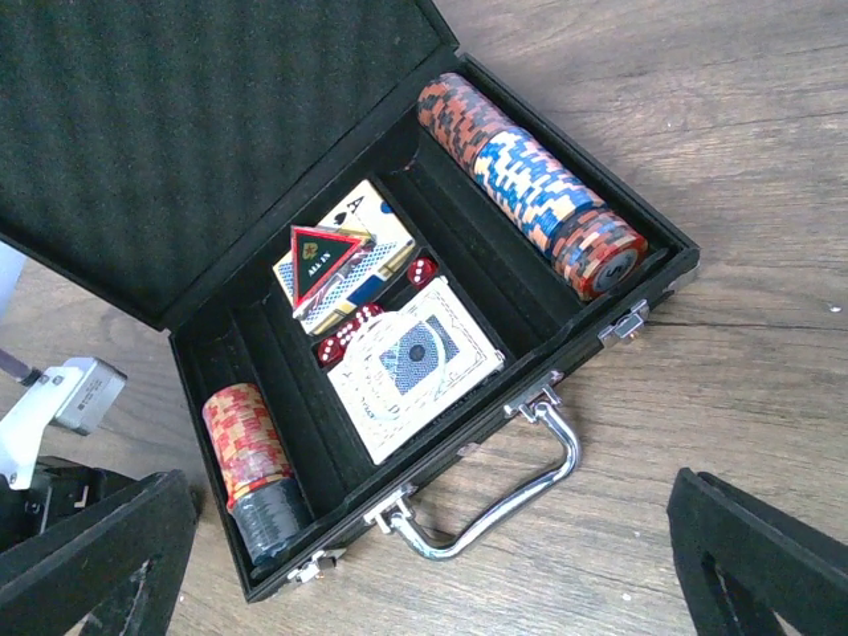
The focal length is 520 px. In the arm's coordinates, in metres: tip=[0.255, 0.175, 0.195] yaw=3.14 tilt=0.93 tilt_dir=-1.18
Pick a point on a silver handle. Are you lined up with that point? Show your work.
Silver handle: pixel (395, 516)
Going straight down, the gripper lands at: (606, 521)
Error right in the image ≈ -0.101 m
Error up in the image ≈ 0.004 m
Image right, in the arm's axes = (cos(yaw), sin(yaw)) = (cos(3.14), sin(3.14)) = (-1.000, 0.002)
Image up, in the arm's axes = (-sin(yaw), cos(yaw)) = (-0.002, -1.000)
Move = error right × image right + error up × image up = -0.101 × (-1.000, 0.002) + 0.004 × (-0.002, -1.000) = (0.101, -0.004) m
Target = tip + move = (0.255, 0.175) + (0.101, -0.004) = (0.356, 0.171) m
Length of the move = √(0.101² + (-0.004)²) = 0.101 m
Lined up (within 0.02 m)? 0.101 ≥ 0.02, so no
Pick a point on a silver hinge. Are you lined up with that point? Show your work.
Silver hinge: pixel (628, 325)
Going straight down, the gripper lands at: (606, 521)
Error right in the image ≈ 0.026 m
Error up in the image ≈ 0.084 m
Image right, in the arm's axes = (cos(yaw), sin(yaw)) = (cos(3.14), sin(3.14)) = (-1.000, 0.002)
Image up, in the arm's axes = (-sin(yaw), cos(yaw)) = (-0.002, -1.000)
Move = error right × image right + error up × image up = 0.026 × (-1.000, 0.002) + 0.084 × (-0.002, -1.000) = (-0.026, -0.084) m
Target = tip + move = (0.255, 0.175) + (-0.026, -0.084) = (0.229, 0.091) m
Length of the move = √((-0.026)² + (-0.084)²) = 0.088 m
Lined up (within 0.02 m)? 0.088 ≥ 0.02, so no
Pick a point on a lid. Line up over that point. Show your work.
Lid: pixel (160, 122)
Going straight down, the gripper lands at: (606, 521)
Error right in the image ≈ -0.215 m
Error up in the image ≈ 0.230 m
Image right, in the arm's axes = (cos(yaw), sin(yaw)) = (cos(3.14), sin(3.14)) = (-1.000, 0.002)
Image up, in the arm's axes = (-sin(yaw), cos(yaw)) = (-0.002, -1.000)
Move = error right × image right + error up × image up = -0.215 × (-1.000, 0.002) + 0.230 × (-0.002, -1.000) = (0.215, -0.230) m
Target = tip + move = (0.255, 0.175) + (0.215, -0.230) = (0.470, -0.055) m
Length of the move = √(0.215² + (-0.230)²) = 0.315 m
Lined up before the move (within 0.02 m)? 0.315 ≥ 0.02, so no
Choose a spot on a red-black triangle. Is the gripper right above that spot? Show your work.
Red-black triangle: pixel (322, 252)
Going straight down, the gripper lands at: (606, 521)
Error right in the image ≈ -0.148 m
Error up in the image ≈ 0.162 m
Image right, in the arm's axes = (cos(yaw), sin(yaw)) = (cos(3.14), sin(3.14)) = (-1.000, 0.002)
Image up, in the arm's axes = (-sin(yaw), cos(yaw)) = (-0.002, -1.000)
Move = error right × image right + error up × image up = -0.148 × (-1.000, 0.002) + 0.162 × (-0.002, -1.000) = (0.148, -0.162) m
Target = tip + move = (0.255, 0.175) + (0.148, -0.162) = (0.403, 0.013) m
Length of the move = √(0.148² + (-0.162)²) = 0.219 m
Lined up (within 0.02 m)? 0.219 ≥ 0.02, so no
